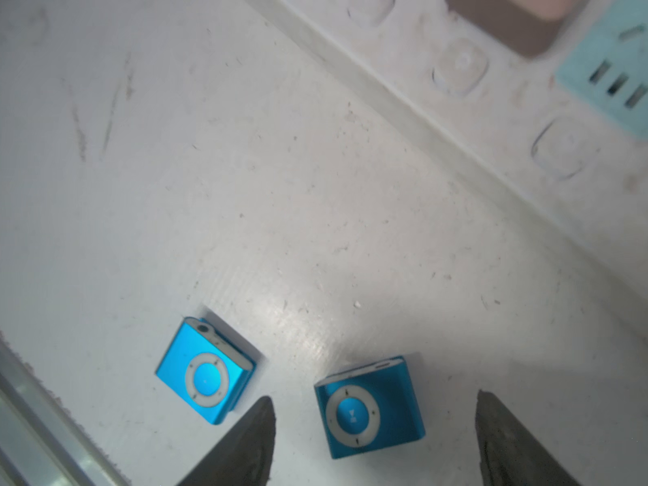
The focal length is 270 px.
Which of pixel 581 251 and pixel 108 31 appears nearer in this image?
pixel 581 251

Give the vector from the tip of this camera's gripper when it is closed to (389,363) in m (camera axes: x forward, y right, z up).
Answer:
(0.013, 0.015, 0.009)

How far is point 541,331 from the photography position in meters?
0.099

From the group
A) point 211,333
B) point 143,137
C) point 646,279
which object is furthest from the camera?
point 143,137

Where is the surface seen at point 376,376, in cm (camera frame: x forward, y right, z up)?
(10.2, 2.1, -4.8)

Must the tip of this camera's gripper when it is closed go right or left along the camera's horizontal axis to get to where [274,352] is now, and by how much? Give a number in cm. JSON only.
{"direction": "left", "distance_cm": 3.5}

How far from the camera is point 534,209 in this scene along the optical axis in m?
0.083

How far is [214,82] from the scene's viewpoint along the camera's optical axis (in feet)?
0.526

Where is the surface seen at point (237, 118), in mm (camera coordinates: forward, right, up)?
(153, -44, 61)

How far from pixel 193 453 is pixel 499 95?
0.196m

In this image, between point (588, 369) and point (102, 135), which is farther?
point (102, 135)

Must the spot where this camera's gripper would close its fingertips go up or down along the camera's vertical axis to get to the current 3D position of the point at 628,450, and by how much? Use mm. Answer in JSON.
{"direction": "down", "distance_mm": 19}

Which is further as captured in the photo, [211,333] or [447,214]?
[211,333]

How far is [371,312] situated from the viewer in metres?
0.120

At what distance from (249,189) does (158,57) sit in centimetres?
9.8

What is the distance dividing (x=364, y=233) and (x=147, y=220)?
4.77 inches

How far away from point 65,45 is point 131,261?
0.463 feet

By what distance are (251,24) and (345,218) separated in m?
0.115

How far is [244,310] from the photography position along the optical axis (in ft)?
0.453

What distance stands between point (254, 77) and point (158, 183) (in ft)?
0.248

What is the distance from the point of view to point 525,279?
10.3cm

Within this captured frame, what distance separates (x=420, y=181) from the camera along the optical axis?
0.395 ft

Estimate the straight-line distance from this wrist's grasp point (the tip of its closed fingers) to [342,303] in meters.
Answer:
0.042

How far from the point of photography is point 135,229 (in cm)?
16.4

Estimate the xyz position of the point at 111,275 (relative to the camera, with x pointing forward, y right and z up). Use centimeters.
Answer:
(16.5, -11.6, -1.7)

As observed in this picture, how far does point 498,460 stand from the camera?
2.56 inches

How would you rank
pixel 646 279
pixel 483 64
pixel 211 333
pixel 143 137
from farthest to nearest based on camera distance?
1. pixel 143 137
2. pixel 211 333
3. pixel 483 64
4. pixel 646 279
